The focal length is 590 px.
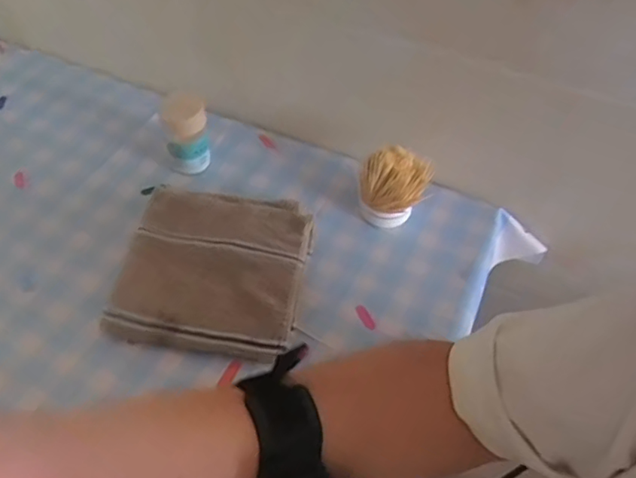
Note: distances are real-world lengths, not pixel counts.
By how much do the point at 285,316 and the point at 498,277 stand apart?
0.346 meters

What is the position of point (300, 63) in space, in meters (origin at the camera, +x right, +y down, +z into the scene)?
(-0.022, -0.223, 0.759)

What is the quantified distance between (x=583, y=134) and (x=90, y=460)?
57.5 cm

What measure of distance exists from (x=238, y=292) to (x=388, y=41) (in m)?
0.316

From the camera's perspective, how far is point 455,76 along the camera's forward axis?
62.1cm

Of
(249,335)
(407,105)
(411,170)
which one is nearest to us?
(249,335)

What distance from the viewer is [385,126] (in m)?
0.773

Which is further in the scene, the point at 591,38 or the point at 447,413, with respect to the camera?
the point at 591,38

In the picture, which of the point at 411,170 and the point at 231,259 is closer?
the point at 231,259

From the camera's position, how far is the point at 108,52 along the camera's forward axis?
85.4cm

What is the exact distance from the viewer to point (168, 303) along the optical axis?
54.5 cm

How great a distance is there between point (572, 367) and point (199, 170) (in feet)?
1.547

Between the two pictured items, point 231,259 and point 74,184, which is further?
point 74,184

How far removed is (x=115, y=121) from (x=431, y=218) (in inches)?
15.85

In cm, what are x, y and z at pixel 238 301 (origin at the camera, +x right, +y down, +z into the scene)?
(-7.1, 5.7, 53.5)

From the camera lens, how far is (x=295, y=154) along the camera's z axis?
701 millimetres

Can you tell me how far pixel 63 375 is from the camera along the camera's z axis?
20.37 inches

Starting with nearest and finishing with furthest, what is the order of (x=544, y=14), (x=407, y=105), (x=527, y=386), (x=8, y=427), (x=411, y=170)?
(x=8, y=427) → (x=527, y=386) → (x=544, y=14) → (x=411, y=170) → (x=407, y=105)

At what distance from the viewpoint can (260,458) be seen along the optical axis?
1.010ft

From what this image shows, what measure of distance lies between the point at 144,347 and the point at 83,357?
0.177 feet

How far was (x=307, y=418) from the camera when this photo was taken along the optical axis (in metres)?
0.318

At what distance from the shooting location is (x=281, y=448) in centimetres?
31.0

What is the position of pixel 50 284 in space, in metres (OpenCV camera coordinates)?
(-0.259, 0.044, 0.574)
